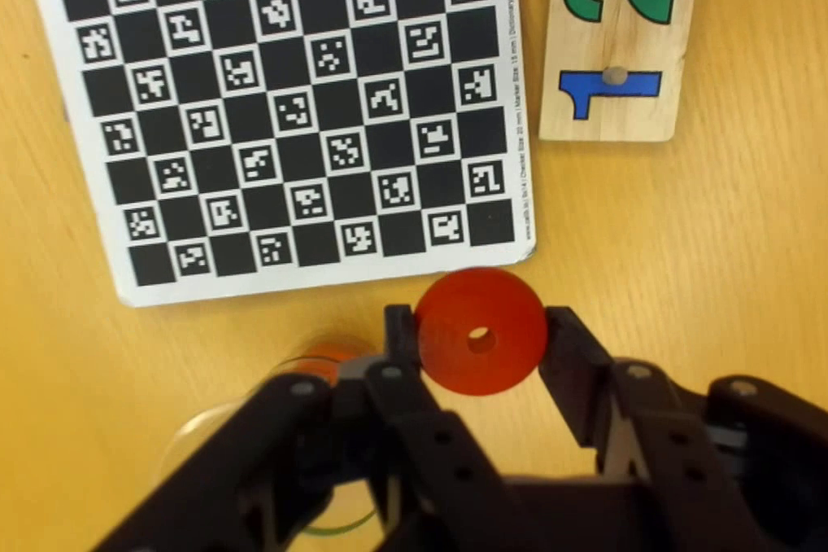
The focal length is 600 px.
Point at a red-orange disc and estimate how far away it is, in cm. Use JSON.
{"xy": [481, 308], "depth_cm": 16.3}
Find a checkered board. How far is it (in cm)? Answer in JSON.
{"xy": [337, 101], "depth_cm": 25.8}
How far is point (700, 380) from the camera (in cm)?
28.0
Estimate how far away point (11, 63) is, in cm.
28.8
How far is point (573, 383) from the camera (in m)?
0.143
